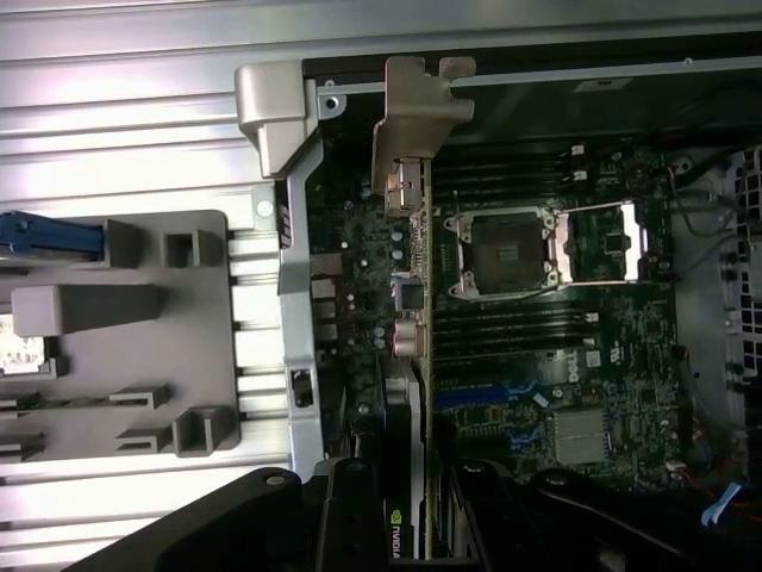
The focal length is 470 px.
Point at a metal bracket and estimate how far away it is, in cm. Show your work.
Location: (276, 101)
Endpoints: (274, 62), (280, 177)
Apparent size = sqrt((280 - 274)^2 + (177 - 62)^2) = 115 px
Physical size: about 5.7 cm
Depth = focal length * physical size / apparent size = 470 * 5.7 / 115 = 23.3 cm
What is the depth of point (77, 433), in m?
0.40
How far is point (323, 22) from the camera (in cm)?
40.0
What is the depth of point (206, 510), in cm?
8.7
